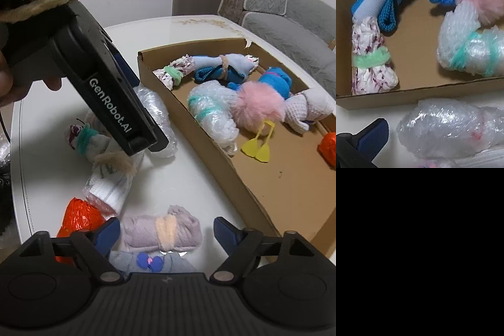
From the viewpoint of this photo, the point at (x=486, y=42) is 16.0 centimeters away.
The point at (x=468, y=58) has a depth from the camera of 16.1 centimeters.
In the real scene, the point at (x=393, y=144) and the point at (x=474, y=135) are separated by 7.3 centimeters, point to point.
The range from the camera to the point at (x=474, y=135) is 15.4 centimeters.
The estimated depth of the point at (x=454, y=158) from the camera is 15.9 centimeters.
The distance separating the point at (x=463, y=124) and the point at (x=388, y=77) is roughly 7.1 centimeters.
